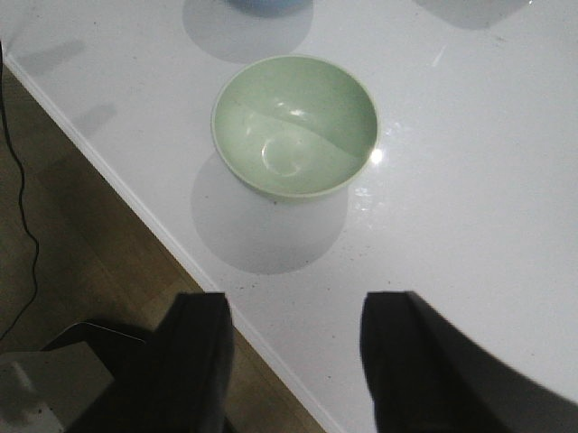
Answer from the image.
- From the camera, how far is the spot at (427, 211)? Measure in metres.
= 0.391
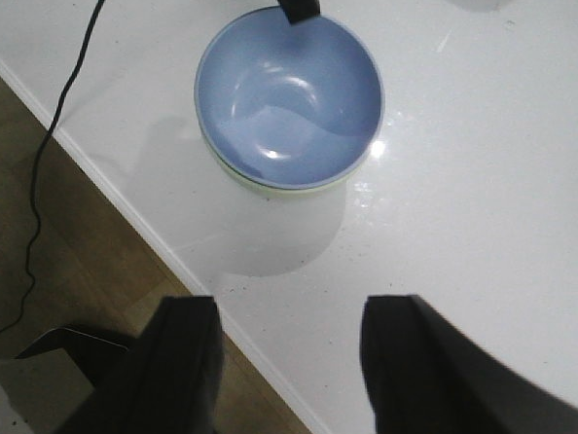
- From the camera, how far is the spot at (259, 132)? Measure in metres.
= 0.387
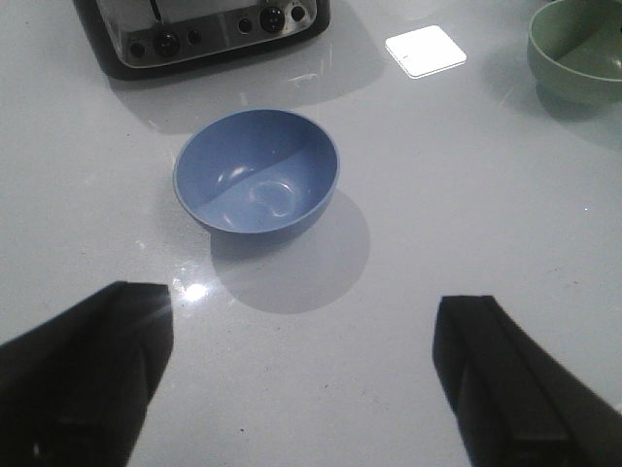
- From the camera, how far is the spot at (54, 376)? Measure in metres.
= 0.075
